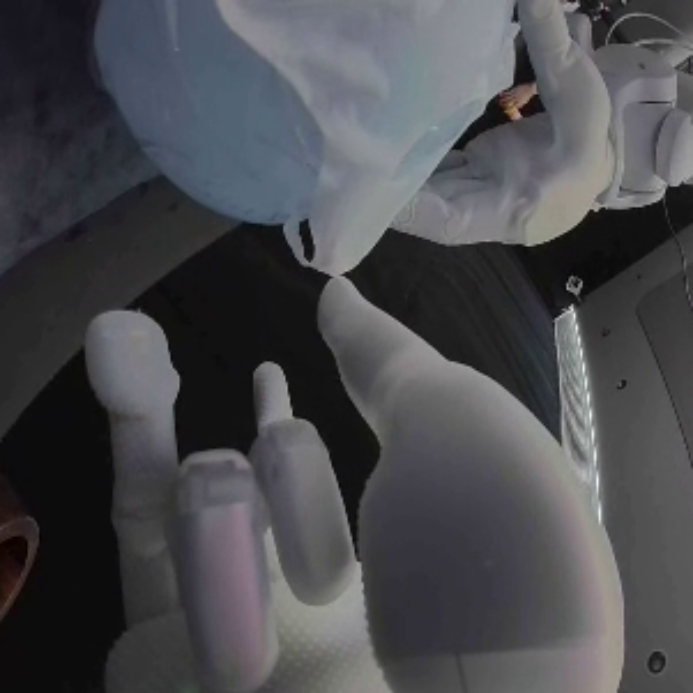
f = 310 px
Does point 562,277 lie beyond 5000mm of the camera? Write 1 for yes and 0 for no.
0

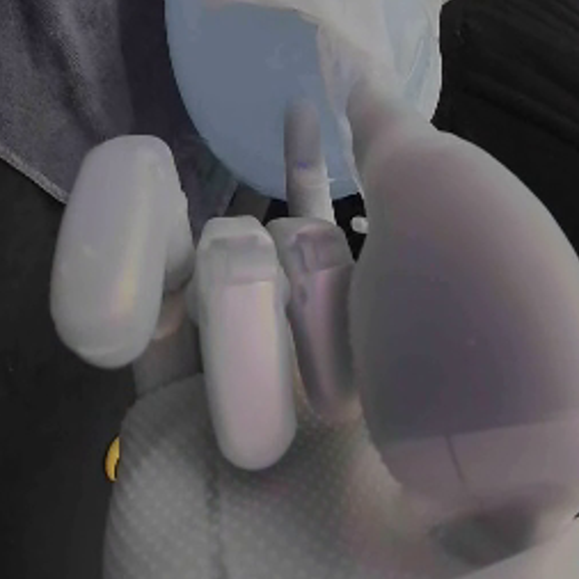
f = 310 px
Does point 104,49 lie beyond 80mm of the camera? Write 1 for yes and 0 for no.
1

